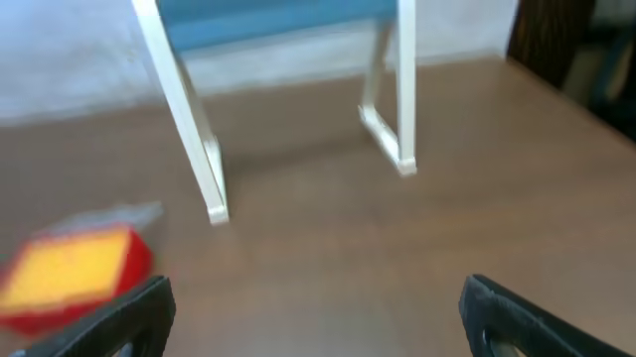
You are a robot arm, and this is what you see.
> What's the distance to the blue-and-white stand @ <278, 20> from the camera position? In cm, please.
35.3 cm
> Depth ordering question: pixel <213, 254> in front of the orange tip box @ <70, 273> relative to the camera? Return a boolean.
false
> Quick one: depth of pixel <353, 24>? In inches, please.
14.8 in
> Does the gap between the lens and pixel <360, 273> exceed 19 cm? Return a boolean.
true
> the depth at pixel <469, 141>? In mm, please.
526 mm
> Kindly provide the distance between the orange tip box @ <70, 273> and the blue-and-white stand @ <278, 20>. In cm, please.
34.6 cm
